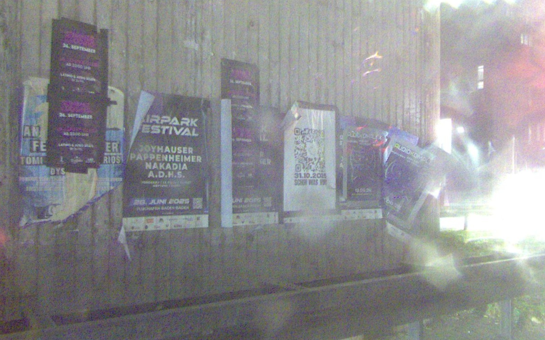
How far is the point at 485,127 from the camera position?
150 feet

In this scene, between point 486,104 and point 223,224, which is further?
point 486,104

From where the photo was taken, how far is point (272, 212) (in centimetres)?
336

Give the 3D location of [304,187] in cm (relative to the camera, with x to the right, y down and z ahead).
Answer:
(24, 13, 352)

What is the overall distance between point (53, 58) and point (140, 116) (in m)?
0.59

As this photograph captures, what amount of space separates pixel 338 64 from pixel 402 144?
2.89 ft

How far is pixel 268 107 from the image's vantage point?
330cm

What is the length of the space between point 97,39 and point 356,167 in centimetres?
236

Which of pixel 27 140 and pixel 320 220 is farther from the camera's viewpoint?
pixel 320 220

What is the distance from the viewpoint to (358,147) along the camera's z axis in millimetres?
3953

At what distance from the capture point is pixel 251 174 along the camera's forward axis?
3.21 metres

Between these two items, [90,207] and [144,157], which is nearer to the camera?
[90,207]

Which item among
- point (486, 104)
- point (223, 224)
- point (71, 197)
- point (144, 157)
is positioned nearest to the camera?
point (71, 197)

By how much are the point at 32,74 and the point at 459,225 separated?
12738mm

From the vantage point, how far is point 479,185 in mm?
44848

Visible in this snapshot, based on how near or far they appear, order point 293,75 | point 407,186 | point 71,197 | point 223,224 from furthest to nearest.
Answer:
1. point 407,186
2. point 293,75
3. point 223,224
4. point 71,197

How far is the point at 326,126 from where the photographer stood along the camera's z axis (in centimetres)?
370

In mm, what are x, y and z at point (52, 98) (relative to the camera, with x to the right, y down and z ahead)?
(-1221, -386, 2355)

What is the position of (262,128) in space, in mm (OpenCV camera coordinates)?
(-79, -294, 3288)

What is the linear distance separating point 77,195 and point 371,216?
2.54m

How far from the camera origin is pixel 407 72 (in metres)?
4.42

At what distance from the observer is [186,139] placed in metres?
2.88

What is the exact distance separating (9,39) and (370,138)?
2.90 m
